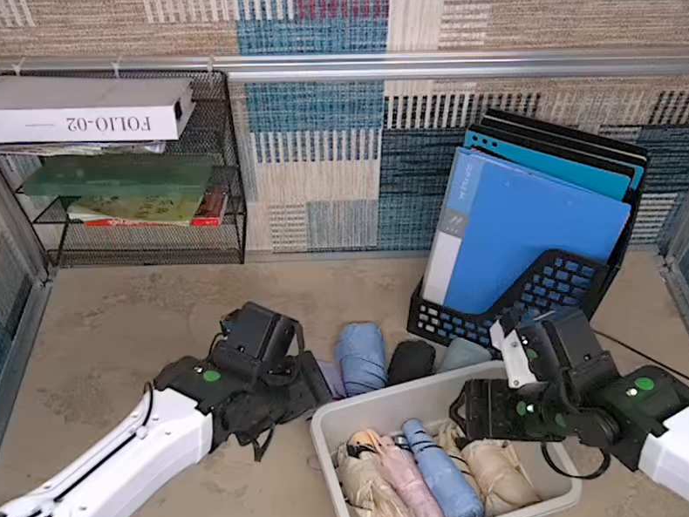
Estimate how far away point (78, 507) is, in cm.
47.3
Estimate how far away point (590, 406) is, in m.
0.581
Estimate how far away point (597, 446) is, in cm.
57.7
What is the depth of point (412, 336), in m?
1.115
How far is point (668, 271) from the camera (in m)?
1.227
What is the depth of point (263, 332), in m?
0.649
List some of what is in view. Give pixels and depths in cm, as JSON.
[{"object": "black wire shelf rack", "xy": [177, 201], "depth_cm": 103.8}, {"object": "grey green folded umbrella", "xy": [460, 352], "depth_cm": 105.1}, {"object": "teal file folder", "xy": [613, 176], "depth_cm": 89.3}, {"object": "white folio box", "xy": [6, 110], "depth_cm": 81.2}, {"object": "green book on shelf", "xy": [53, 175], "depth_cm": 99.4}, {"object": "black folded umbrella", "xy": [412, 358], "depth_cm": 106.3}]
